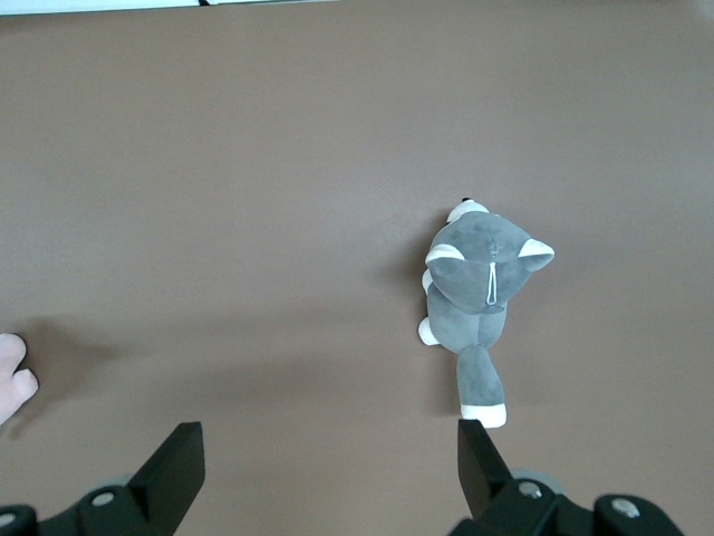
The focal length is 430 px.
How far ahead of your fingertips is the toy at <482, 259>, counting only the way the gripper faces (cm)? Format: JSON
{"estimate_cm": 30}

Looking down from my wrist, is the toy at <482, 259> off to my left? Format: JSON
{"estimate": false}

